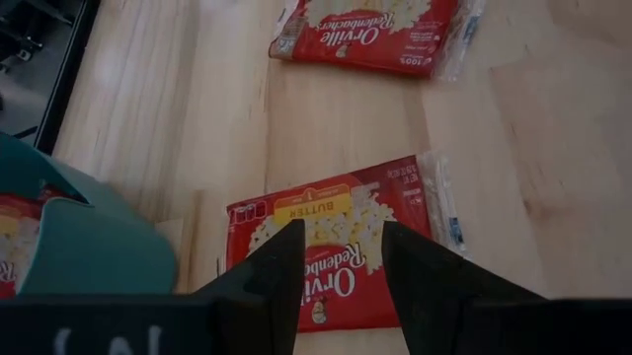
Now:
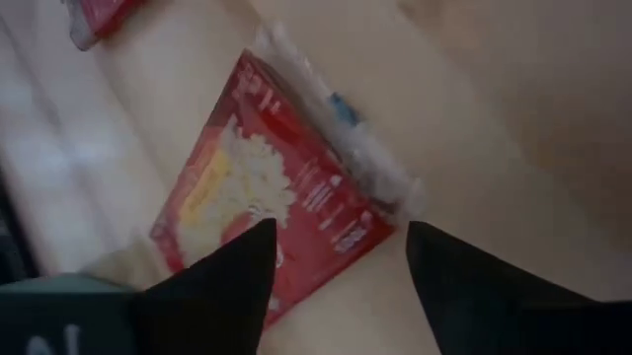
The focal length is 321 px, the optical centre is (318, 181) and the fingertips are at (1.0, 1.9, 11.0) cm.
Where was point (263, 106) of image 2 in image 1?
[407, 194]
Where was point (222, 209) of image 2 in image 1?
[319, 232]
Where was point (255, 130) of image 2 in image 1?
[388, 202]
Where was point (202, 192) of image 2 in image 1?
[309, 211]
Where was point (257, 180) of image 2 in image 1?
[367, 232]
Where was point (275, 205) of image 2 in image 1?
[371, 256]
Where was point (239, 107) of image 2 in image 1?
[386, 182]
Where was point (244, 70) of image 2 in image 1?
[407, 166]
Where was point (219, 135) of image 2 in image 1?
[356, 186]
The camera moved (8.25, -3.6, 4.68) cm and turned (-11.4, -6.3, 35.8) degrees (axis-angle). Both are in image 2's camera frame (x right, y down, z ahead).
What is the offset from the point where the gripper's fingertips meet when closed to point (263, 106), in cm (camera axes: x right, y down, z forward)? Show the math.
Same point in image 1: (407, 194)
Lens distortion: small
Without the rotation = (407, 194) rotated by (11.4, 6.3, -35.8) degrees = (417, 63)
Parallax in x = 417 - 263 = 154 px
Pixels from centre = 417 - 318 = 99 px
Depth = (focal length × move right - pixels from centre × move ahead) / parallax = (321 × 8.25 - 99 × 4.68) / 154 = (2648.25 - 463.32) / 154 = 2184.93 / 154 = 14.2 cm
Right of the camera = (x - centre x) × depth / focal length = (263 - 318) × 14.2 / 321 = -2.4 cm
Down from the camera = (y - centre y) × depth / focal length = (106 - 181) × 14.2 / 321 = -3.3 cm
Offset = (right, down, depth) - fingertips = (-2.4, -3.3, 14.2) - (1.0, 1.9, 11.0) = (-3.4, -5.2, 3.2) cm
Is that point where the fingertips would close? no
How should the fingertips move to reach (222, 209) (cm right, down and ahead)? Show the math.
Same point in image 1: (319, 232)
Lens distortion: small
Without the rotation = (319, 232) rotated by (11.4, 6.3, -35.8) degrees = (362, 151)
Parallax in x = 362 - 222 = 140 px
Pixels from centre = 362 - 318 = 44 px
Depth = (focal length × move right - pixels from centre × move ahead) / parallax = (321 × 8.25 - 44 × 4.68) / 140 = (2648.25 - 205.92) / 140 = 2442.33 / 140 = 17.4 cm
Right of the camera = (x - centre x) × depth / focal length = (222 - 318) × 17.4 / 321 = -5.2 cm
Down from the camera = (y - centre y) × depth / focal length = (209 - 181) × 17.4 / 321 = 1.5 cm
Offset = (right, down, depth) - fingertips = (-5.2, 1.5, 17.4) - (1.0, 1.9, 11.0) = (-6.2, -0.4, 6.4) cm
Is that point where the fingertips would close? no
